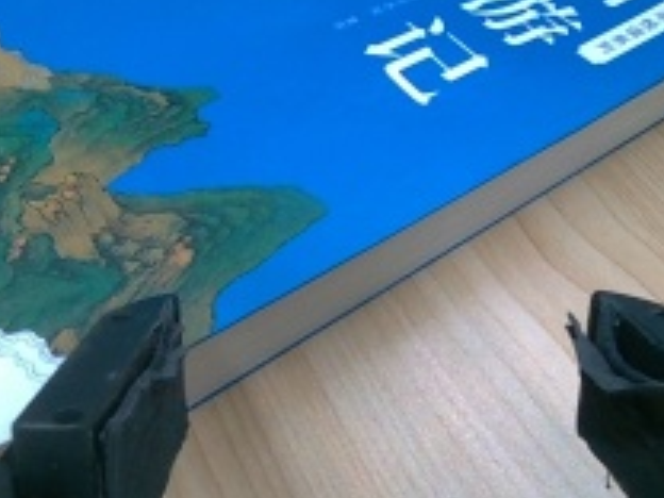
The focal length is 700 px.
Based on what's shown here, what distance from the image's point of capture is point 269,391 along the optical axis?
0.152 metres

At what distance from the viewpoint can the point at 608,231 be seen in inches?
7.45

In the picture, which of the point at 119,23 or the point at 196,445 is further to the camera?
the point at 119,23

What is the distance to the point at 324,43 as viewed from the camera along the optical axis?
16.8 centimetres

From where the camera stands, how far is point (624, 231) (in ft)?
0.623

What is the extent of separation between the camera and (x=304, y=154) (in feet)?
0.485

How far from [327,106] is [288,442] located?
0.074 metres

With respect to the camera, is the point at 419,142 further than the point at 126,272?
Yes

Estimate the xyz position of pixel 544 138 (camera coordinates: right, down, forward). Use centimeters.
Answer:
(4.7, -2.4, 15.6)

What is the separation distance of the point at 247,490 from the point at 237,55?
0.097 metres

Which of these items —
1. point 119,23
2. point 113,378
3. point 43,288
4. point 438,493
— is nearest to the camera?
point 113,378

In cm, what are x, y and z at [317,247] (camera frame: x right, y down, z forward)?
(-0.3, 0.0, 13.6)

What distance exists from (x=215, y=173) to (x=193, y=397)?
0.046 m

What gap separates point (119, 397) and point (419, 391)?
0.314ft

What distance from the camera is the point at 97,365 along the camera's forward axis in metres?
0.076

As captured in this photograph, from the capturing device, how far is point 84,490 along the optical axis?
0.064 m

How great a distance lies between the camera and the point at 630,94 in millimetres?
165

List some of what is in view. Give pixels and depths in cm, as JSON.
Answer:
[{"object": "blue book", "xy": [177, 100], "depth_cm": 15.3}]
